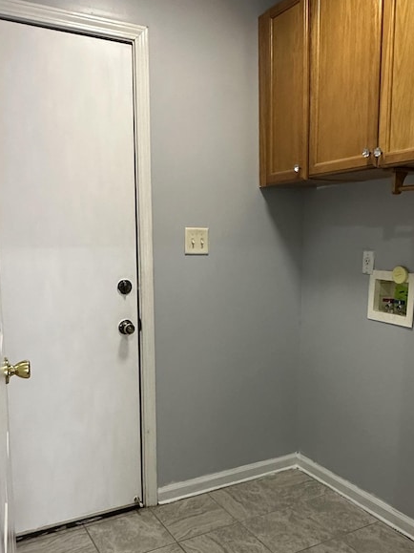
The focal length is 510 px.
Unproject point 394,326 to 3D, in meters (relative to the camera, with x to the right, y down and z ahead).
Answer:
(0.83, 0.22, 2.19)

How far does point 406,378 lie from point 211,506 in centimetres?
112

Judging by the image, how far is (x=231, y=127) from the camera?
8.12 feet

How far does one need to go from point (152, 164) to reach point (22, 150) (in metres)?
0.54

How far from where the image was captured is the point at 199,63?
7.81ft

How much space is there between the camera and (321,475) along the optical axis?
2617 millimetres

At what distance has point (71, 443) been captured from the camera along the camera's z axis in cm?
224

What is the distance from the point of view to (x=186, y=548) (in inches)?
81.3

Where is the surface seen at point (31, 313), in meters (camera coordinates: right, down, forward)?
(-0.72, 0.16, 2.12)

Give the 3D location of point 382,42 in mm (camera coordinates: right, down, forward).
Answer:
(630, -834, 1852)

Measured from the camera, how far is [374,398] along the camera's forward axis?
2.31 m

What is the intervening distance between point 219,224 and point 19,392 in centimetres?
117

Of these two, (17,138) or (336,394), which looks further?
(336,394)

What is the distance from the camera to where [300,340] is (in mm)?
2760

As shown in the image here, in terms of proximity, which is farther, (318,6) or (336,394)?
(336,394)

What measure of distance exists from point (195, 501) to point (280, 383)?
76cm

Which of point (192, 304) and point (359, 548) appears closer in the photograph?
point (359, 548)

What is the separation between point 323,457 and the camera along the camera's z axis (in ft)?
8.62

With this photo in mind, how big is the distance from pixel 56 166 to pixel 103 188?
0.20 m

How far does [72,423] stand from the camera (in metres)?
2.24

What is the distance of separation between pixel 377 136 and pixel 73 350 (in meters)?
1.50
